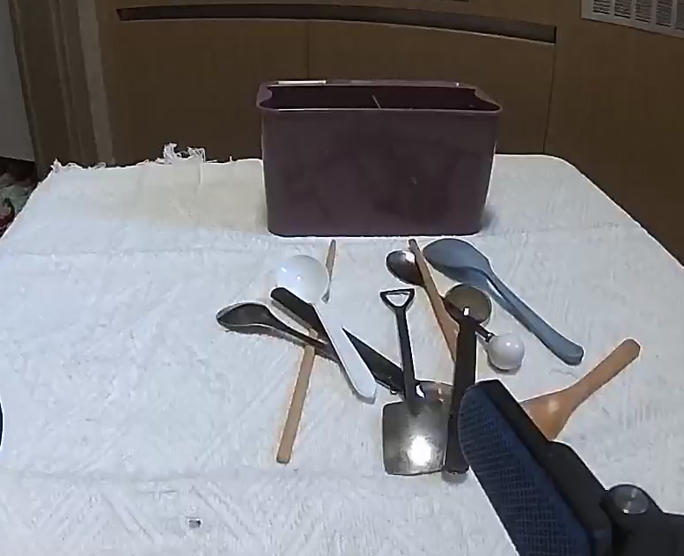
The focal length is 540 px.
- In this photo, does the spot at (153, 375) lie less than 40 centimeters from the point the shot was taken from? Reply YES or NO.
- YES.
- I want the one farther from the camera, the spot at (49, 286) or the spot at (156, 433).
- The spot at (49, 286).
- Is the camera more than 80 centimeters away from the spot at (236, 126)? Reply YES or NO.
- YES.
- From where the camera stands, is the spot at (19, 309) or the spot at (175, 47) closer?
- The spot at (19, 309).
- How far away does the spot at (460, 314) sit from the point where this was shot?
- 34.8 centimeters.
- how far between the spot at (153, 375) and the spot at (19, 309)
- 12.6 centimeters.
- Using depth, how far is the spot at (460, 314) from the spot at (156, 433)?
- 20.0 centimeters.
